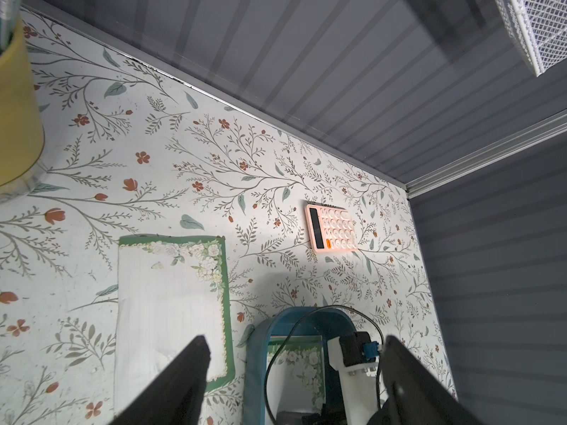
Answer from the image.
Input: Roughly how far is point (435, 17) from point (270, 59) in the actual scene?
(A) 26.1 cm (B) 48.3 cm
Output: (A) 26.1 cm
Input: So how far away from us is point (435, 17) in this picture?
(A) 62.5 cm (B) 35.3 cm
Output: (B) 35.3 cm
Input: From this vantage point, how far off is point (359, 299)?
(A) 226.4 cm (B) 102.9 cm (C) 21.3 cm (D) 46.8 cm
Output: (D) 46.8 cm
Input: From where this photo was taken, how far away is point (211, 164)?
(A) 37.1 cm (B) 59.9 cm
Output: (A) 37.1 cm
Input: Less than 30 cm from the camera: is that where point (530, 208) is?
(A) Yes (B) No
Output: (B) No
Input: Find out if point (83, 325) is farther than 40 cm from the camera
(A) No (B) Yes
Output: (A) No
